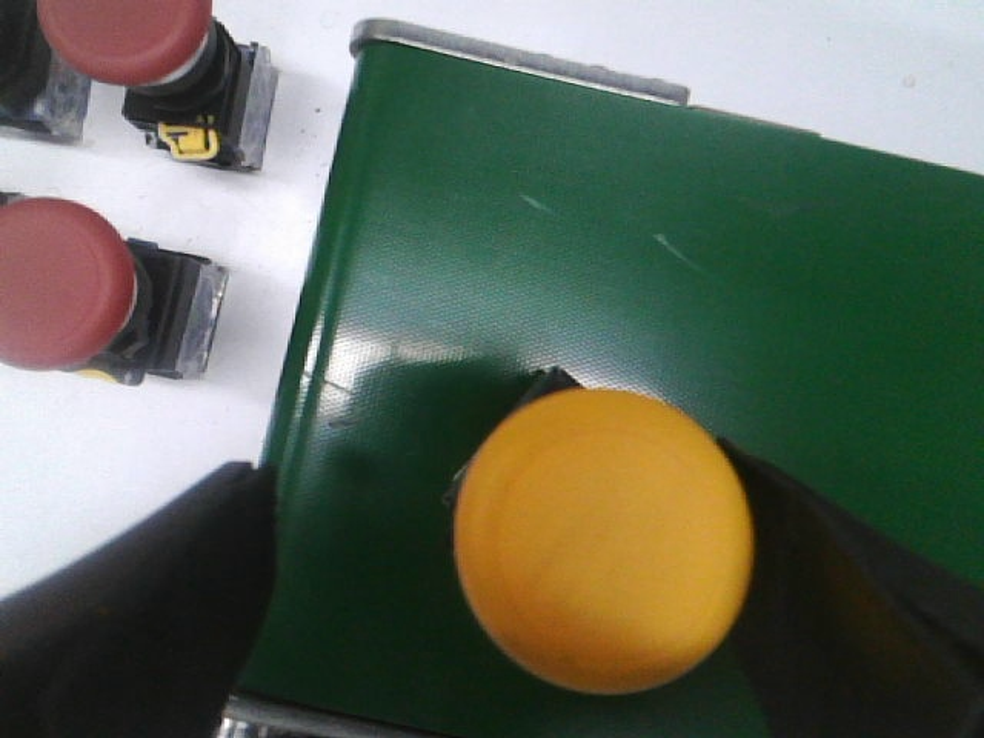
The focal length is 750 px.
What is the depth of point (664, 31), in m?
0.251
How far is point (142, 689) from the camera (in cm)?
7.6
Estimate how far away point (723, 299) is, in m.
0.174
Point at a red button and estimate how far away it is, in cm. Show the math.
Pixel: (66, 262)
Endpoints: (67, 202), (67, 366)
Size in pixels = 366 - 202 = 164 px
Actual size ~ 3.6 cm
Depth = focal length * actual size / size in pixels = 750 * 3.6 / 164 = 16.5 cm
